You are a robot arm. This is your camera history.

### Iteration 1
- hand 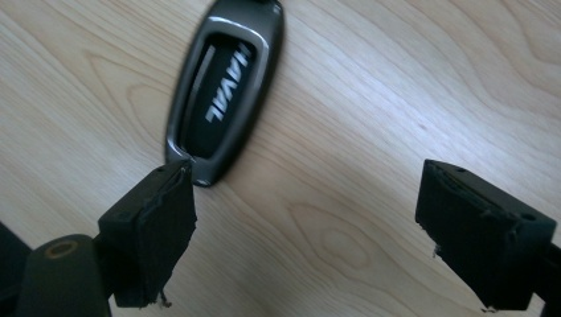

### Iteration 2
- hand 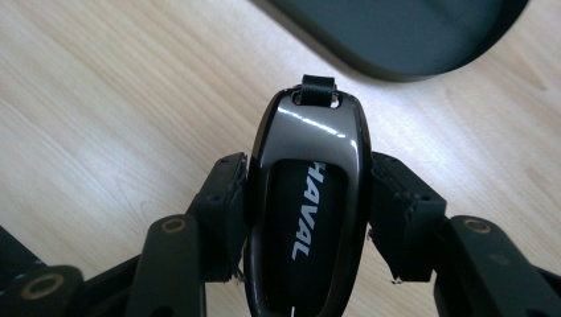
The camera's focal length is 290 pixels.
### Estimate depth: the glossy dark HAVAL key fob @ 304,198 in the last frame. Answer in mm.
Roughly 83 mm.

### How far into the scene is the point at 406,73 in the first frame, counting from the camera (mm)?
Approximately 132 mm.

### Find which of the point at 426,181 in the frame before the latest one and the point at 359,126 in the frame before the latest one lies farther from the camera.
The point at 359,126 in the frame before the latest one, it's more distant.

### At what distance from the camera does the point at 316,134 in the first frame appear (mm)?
Maybe 137 mm.

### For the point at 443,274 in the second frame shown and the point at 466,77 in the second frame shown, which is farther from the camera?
That would be the point at 466,77 in the second frame shown.

